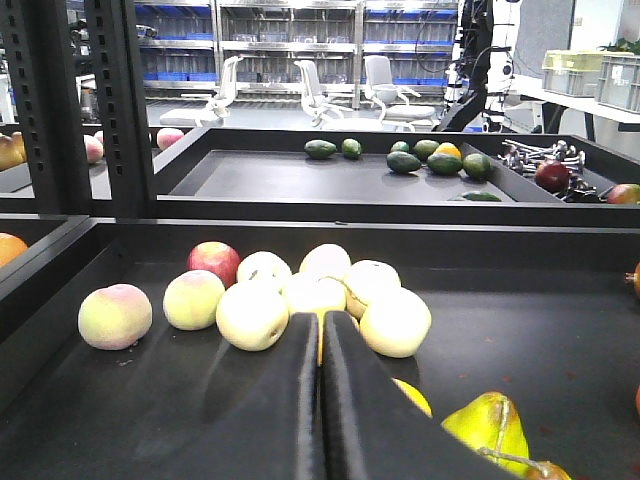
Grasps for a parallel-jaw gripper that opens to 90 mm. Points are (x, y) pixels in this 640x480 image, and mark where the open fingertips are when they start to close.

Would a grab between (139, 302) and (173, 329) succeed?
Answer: No

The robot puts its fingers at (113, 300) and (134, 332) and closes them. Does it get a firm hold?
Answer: Yes

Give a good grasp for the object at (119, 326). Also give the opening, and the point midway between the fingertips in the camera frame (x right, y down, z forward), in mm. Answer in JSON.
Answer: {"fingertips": [[75, 325], [155, 306]], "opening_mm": 90, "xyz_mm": [-243, 111, 604]}

